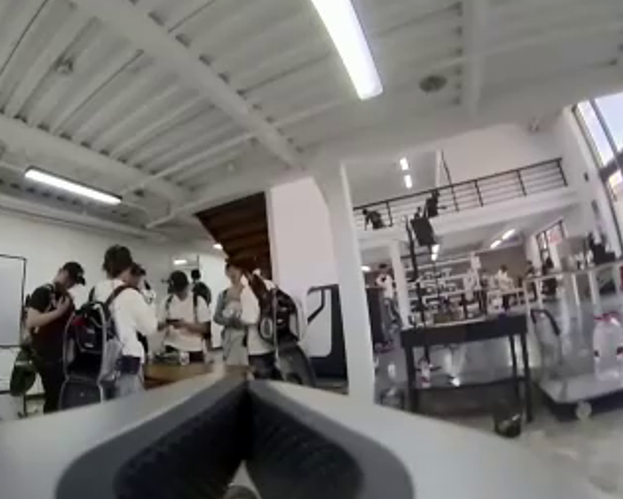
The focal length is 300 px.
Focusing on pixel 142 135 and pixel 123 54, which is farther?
pixel 142 135

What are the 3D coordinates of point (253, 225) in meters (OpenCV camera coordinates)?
(-0.897, -0.367, 4.527)

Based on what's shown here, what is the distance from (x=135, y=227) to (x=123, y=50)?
3.278 meters

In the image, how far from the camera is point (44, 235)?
9.952ft

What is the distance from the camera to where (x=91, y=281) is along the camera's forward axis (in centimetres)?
363.3

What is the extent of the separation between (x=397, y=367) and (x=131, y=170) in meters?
3.704

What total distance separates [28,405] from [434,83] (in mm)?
4908

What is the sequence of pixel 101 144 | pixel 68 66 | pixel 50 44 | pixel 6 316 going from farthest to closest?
pixel 101 144 → pixel 6 316 → pixel 68 66 → pixel 50 44

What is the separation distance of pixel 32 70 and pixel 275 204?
2965 mm

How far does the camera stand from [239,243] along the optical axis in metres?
4.630

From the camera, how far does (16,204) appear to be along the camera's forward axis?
8.010 feet

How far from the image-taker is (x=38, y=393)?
7.953ft

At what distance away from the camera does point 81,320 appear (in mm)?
1328

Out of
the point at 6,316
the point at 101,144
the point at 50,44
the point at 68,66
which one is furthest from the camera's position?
the point at 101,144

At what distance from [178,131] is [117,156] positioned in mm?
893

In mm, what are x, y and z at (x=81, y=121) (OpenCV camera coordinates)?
(-2077, -1184, 2040)

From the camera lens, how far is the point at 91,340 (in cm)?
134.3

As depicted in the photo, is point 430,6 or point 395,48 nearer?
point 430,6

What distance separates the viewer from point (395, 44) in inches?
77.55

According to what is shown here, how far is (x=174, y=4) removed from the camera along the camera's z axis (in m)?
1.295

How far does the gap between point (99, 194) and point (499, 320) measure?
159.94 inches

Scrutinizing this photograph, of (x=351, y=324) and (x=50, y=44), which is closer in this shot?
(x=50, y=44)

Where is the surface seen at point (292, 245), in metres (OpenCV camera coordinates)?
(-0.243, -0.051, 3.920)
